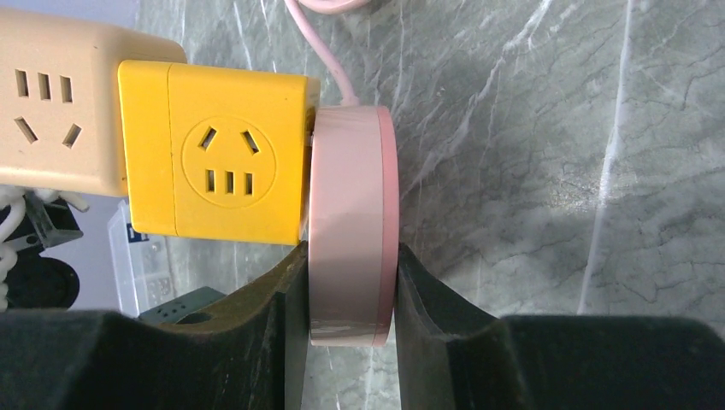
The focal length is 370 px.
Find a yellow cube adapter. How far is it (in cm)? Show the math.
Position in the image: (217, 121)
Endpoints: (124, 144), (308, 162)
Size in the image = √((308 − 124)² + (162 − 144)²) = 185 px
Actual size ≈ 5.8 cm
Distance = focal length × actual size / size in the image = 370 × 5.8 / 185 = 11.6 cm
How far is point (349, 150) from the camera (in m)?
0.122
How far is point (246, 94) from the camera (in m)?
0.112
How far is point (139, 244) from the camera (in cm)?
49.1
